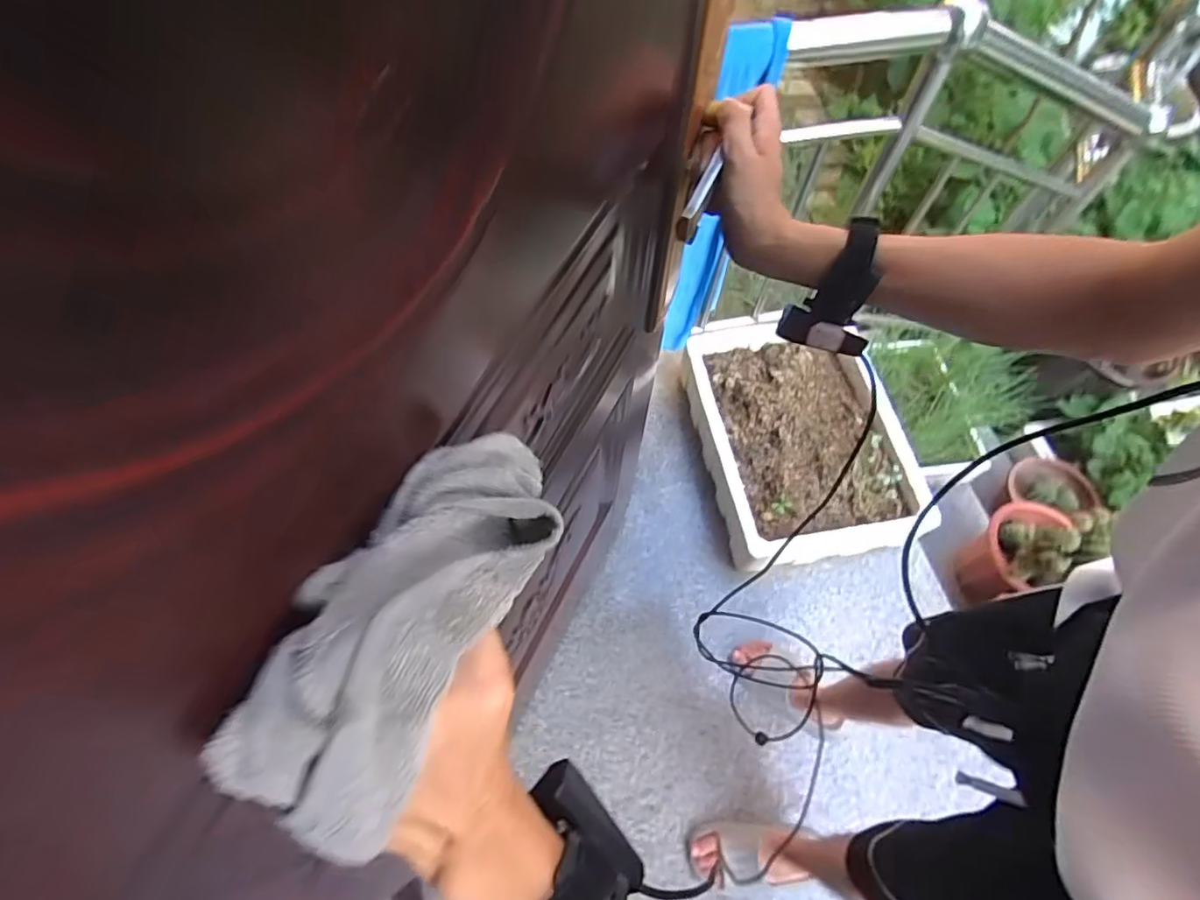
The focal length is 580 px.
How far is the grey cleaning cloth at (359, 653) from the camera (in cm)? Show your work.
Opposite edges: (513, 436), (282, 827)
Physical span ≈ 18.3 cm
Apparent span = √((513 − 282)² + (827 − 436)²) = 454 px
Distance from the camera = focal length × physical span / apparent span = 580 × 18.3 / 454 = 23.4 cm
